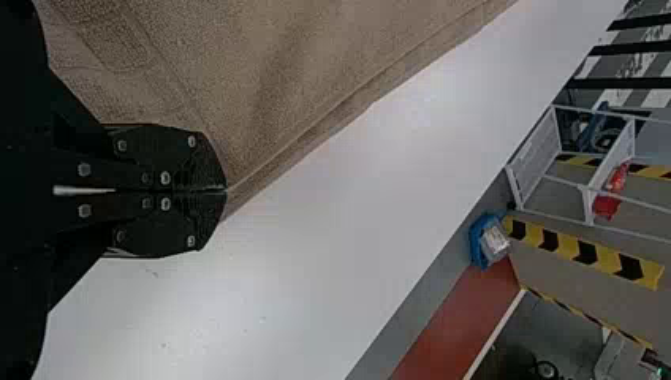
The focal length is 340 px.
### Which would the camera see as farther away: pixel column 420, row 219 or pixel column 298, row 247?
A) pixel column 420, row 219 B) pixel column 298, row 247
A

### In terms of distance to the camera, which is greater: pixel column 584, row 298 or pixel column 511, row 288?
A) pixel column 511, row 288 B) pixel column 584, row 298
A

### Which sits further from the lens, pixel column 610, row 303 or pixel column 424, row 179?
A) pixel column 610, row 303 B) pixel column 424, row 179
A

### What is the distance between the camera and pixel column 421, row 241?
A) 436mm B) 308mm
A

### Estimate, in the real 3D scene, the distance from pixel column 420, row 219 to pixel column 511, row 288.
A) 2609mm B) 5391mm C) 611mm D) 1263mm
A

